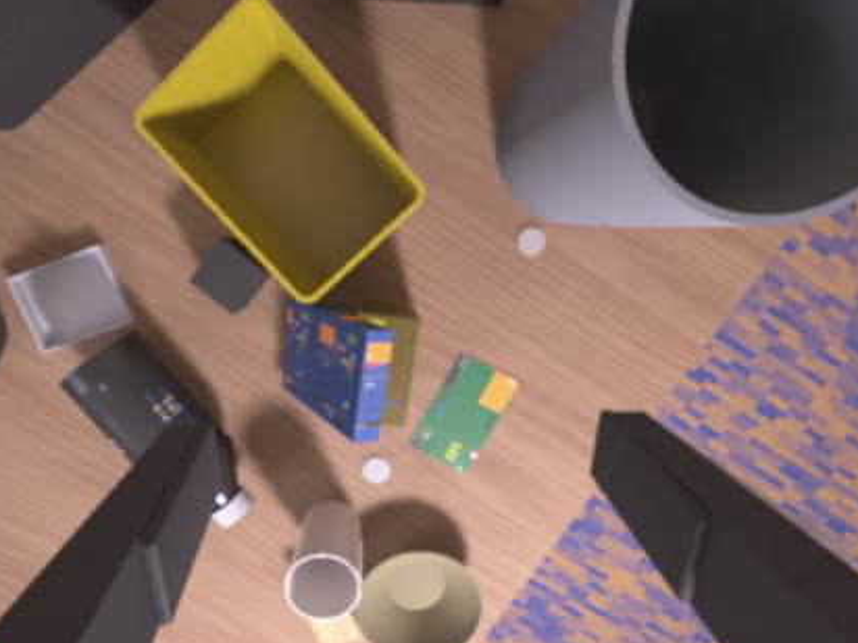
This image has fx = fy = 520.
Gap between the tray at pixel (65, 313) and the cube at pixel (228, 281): 60 mm
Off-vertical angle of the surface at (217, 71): 0°
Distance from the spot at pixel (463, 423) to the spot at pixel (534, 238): 151 mm
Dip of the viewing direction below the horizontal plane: 79°
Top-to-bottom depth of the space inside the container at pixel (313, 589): 74 mm
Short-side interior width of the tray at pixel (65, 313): 55 mm
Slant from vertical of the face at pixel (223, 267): 90°
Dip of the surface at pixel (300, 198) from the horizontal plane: 0°
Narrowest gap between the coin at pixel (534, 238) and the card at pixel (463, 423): 86 mm
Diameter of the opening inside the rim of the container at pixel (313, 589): 50 mm
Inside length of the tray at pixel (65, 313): 69 mm
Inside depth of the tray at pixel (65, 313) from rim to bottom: 9 mm
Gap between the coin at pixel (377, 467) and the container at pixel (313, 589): 28 mm
